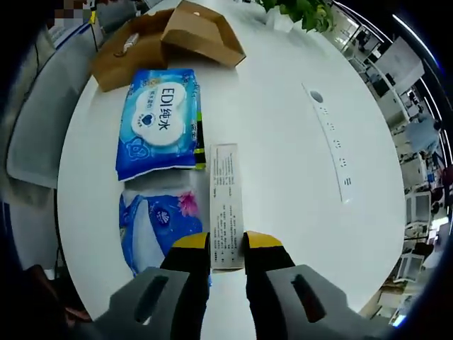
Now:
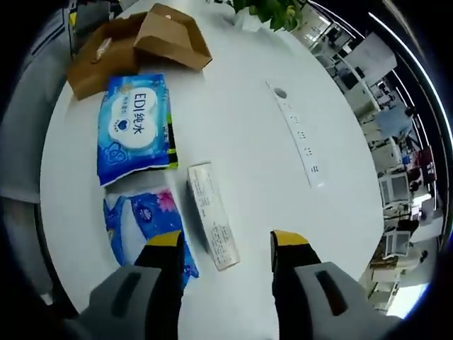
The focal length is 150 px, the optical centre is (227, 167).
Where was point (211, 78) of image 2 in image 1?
[245, 76]
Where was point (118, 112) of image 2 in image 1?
[143, 106]
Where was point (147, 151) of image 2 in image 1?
[172, 148]
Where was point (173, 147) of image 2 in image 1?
[201, 147]
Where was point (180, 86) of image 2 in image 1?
[212, 83]
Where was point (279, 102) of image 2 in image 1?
[315, 106]
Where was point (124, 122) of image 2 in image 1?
[149, 116]
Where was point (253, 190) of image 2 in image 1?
[283, 200]
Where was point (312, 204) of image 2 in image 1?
[341, 219]
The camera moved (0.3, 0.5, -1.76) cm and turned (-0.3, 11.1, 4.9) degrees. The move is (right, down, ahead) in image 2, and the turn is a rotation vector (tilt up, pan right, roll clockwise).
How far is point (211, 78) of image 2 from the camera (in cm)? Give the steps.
Same point in image 1: (245, 76)
Lens distortion: too large to triangulate
Depth ≈ 28.4 cm
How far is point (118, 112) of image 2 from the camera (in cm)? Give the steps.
Same point in image 1: (143, 106)
Lens distortion: too large to triangulate
Depth ≈ 16.2 cm
